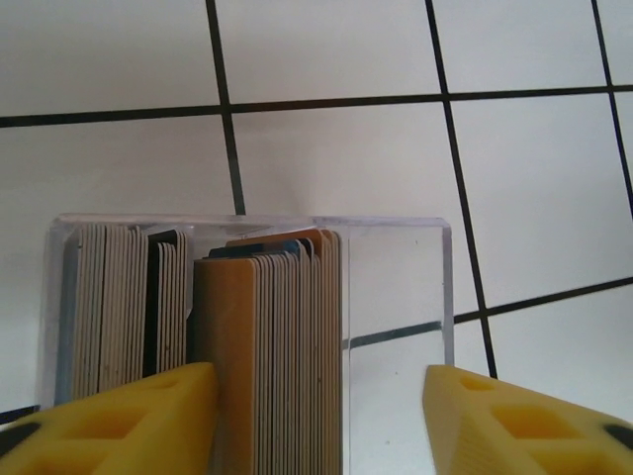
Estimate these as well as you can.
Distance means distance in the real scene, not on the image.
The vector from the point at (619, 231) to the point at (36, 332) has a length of 26.3 cm.
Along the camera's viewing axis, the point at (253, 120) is 15.7 cm out.
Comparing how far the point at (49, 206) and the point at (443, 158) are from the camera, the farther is the point at (443, 158).
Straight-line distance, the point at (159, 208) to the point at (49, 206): 3.7 cm.
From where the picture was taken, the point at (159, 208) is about 14.6 cm away.
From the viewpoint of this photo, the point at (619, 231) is 19.9 cm away.
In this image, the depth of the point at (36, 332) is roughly 13.3 cm.
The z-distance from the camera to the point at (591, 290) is 19.2 cm.
